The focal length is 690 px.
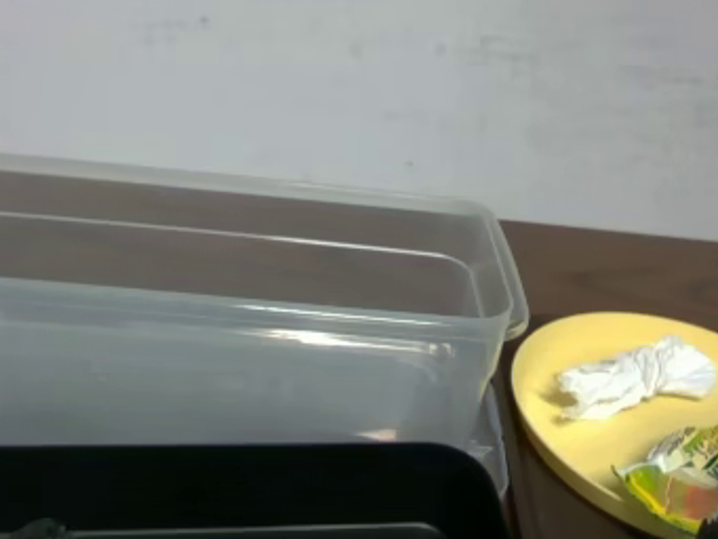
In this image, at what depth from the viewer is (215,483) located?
284 millimetres

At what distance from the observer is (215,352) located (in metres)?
0.281

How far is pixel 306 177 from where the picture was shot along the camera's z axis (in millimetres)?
604

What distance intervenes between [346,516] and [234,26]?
1.323ft

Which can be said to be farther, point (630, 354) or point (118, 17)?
point (118, 17)

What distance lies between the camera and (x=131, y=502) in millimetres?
283

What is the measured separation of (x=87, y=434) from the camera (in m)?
0.309

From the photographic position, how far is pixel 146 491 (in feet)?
0.925

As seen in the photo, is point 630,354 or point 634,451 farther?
point 630,354

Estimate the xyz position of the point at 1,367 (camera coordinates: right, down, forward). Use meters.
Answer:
(-0.150, 0.041, 0.290)

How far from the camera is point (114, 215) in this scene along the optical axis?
38.7 centimetres

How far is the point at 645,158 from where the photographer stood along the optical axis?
581 millimetres

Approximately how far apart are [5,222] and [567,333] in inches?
13.13

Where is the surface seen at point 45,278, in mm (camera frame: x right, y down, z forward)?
(-182, 6, 403)

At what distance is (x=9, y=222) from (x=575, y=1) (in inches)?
16.80

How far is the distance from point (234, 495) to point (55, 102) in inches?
16.95

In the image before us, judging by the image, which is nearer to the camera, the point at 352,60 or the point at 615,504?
the point at 615,504

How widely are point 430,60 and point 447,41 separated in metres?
0.019

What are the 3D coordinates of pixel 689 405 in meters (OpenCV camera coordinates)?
(0.193, 0.079, 0.387)

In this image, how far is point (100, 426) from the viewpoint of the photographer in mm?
306

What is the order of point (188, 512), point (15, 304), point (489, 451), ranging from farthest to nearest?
point (489, 451) > point (188, 512) > point (15, 304)

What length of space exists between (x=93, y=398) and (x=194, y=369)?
0.164 ft

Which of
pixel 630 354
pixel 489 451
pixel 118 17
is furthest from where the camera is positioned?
pixel 118 17
